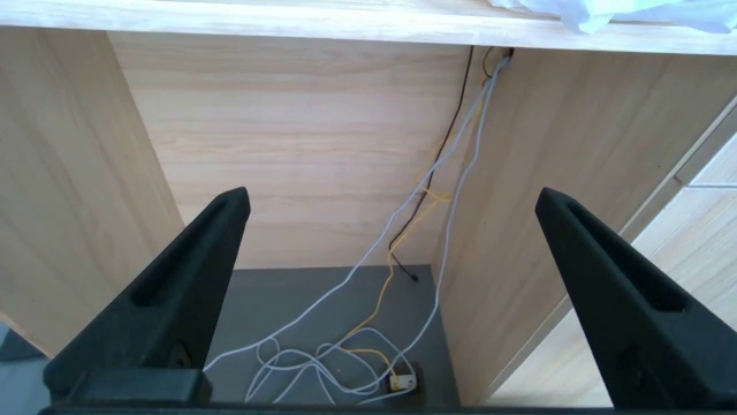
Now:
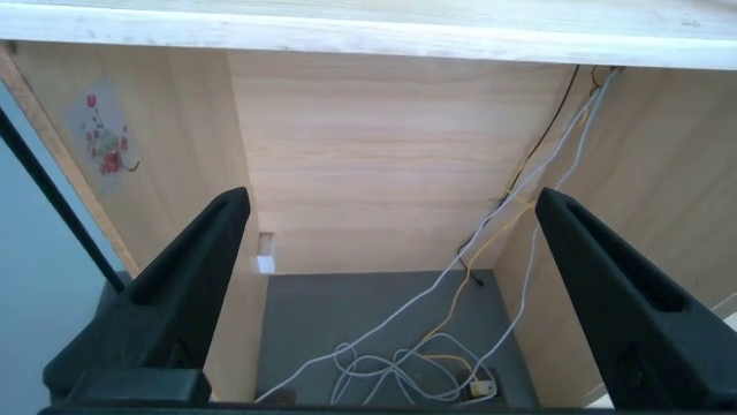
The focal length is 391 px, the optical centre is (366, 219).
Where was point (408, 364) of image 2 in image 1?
[329, 358]
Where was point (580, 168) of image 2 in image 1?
[484, 161]
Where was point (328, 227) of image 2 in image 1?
[253, 220]
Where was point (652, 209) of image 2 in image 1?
[529, 199]
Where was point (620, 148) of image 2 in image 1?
[509, 139]
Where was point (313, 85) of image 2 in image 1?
[206, 77]
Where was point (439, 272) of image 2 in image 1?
[369, 267]
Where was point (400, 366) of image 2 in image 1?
[321, 359]
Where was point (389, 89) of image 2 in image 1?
[283, 80]
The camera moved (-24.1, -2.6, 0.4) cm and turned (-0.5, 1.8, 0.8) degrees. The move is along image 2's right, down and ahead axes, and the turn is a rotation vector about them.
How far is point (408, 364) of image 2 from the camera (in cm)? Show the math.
Match in image 1: (329, 358)
Lens distortion: small
Corrected for the turn = (329, 358) rotated by (0.5, -1.8, -0.8) degrees = (319, 355)
Disparity in x = 319 - 408 = -89 px
Pixels from centre = 319 - 366 = -47 px
Depth = (focal length * move right - pixels from centre * move ahead) / disparity = (391 * (-24.1) - (-47) * 0.4) / (-89) = (-9423.1 - (-18.8)) / (-89) = -9404.3 / (-89) = 105.7 cm
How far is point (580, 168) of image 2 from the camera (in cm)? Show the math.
Match in image 1: (484, 161)
Lens distortion: small
Corrected for the turn = (484, 161) rotated by (0.5, -1.8, -0.8) degrees = (470, 156)
Disparity in x = 470 - 580 = -110 px
Pixels from centre = 470 - 366 = 104 px
Depth = (focal length * move right - pixels from centre * move ahead) / disparity = (391 * (-24.1) - 104 * 0.4) / (-110) = (-9423.1 - 41.6) / (-110) = -9464.7 / (-110) = 86.0 cm
